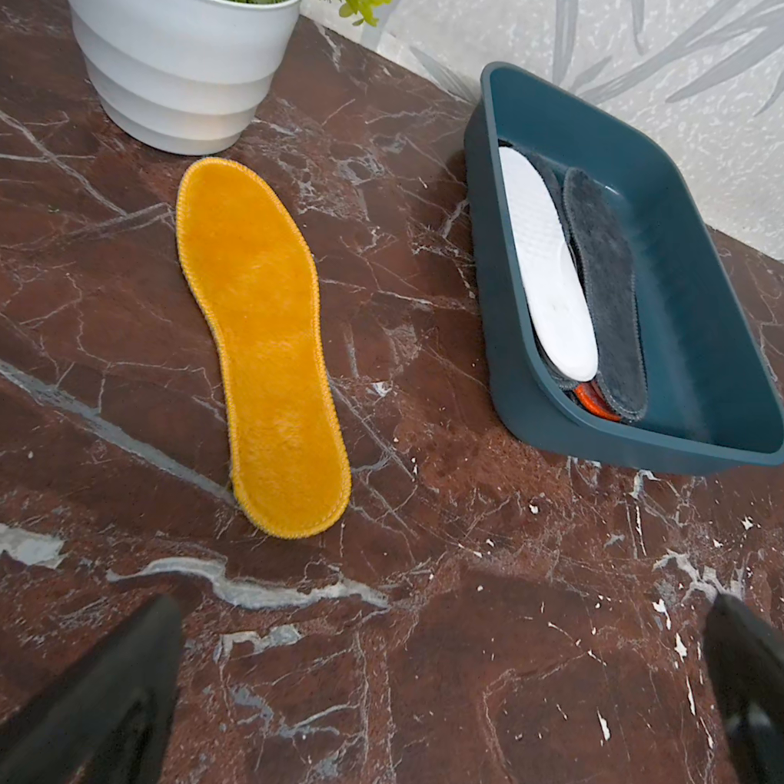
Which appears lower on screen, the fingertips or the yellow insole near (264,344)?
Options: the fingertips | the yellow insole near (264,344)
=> the fingertips
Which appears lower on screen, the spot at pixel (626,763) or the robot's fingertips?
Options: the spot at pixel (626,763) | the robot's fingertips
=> the spot at pixel (626,763)
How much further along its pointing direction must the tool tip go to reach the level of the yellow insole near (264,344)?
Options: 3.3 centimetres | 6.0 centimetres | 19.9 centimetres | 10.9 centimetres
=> 19.9 centimetres
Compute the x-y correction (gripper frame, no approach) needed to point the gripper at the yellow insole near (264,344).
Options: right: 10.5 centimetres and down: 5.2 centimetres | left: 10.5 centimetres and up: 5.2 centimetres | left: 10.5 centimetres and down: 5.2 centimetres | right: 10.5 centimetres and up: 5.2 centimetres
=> left: 10.5 centimetres and down: 5.2 centimetres
